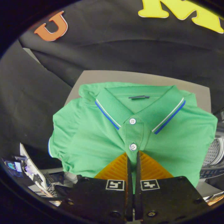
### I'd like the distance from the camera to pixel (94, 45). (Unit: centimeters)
46 cm

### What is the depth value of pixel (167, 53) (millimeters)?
387 mm

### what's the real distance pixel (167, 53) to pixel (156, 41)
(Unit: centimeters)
11 cm

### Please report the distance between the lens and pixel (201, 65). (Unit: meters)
0.35 m

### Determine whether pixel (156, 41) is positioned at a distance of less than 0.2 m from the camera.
no

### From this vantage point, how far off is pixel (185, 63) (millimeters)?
410 mm

